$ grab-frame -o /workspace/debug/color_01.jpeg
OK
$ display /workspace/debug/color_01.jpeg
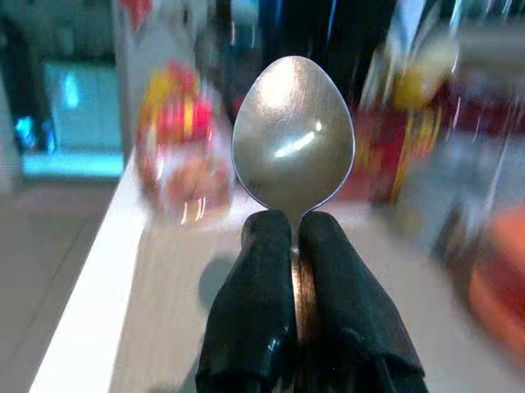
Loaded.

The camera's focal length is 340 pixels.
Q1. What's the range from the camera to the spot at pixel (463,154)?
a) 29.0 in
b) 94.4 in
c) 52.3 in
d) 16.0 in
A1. d

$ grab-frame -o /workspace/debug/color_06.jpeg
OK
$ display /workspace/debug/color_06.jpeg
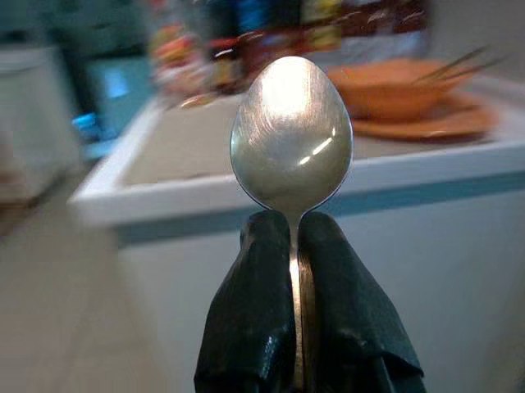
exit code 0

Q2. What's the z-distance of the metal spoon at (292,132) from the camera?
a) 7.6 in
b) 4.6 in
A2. b

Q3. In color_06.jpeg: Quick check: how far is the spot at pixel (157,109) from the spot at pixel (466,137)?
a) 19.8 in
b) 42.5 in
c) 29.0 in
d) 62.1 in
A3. a

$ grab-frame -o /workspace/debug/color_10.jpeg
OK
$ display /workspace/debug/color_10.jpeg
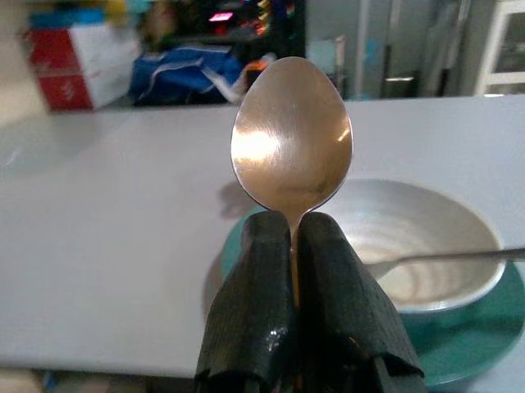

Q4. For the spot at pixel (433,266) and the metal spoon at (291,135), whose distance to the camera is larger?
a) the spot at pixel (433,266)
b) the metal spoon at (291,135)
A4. a

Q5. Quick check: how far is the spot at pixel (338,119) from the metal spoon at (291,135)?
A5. 0.7 in

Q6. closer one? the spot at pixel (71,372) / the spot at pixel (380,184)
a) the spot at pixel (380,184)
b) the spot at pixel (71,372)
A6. b

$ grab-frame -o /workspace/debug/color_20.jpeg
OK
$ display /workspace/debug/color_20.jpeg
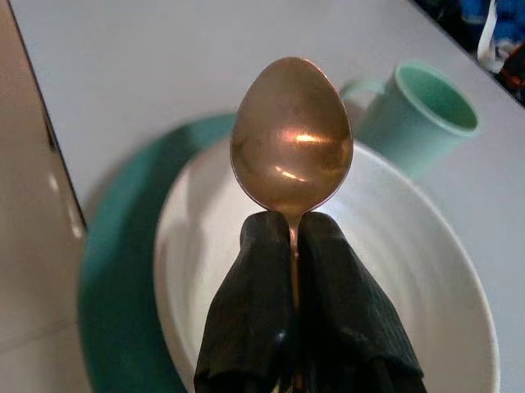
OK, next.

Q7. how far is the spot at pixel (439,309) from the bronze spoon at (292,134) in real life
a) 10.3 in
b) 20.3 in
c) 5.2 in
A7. c

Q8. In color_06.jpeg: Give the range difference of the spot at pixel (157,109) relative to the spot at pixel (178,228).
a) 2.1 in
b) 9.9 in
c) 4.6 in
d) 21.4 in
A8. b

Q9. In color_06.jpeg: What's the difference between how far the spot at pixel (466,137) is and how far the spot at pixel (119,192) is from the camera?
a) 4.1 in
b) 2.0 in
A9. b

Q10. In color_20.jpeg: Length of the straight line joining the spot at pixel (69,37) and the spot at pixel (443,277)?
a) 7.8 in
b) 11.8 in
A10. b

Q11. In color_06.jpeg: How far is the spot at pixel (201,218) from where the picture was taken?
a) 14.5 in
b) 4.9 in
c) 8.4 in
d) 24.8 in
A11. a

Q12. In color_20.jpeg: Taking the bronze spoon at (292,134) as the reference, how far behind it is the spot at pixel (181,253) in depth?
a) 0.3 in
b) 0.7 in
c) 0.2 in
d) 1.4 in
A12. d

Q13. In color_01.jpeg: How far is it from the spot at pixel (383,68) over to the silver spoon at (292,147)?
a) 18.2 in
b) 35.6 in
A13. a

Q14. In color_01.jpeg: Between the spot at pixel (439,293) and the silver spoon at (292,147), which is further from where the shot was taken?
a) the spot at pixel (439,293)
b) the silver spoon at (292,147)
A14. a

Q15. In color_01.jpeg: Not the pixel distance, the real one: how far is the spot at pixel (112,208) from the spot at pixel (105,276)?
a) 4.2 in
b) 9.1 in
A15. a

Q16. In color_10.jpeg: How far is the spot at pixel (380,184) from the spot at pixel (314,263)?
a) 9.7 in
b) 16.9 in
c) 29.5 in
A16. a

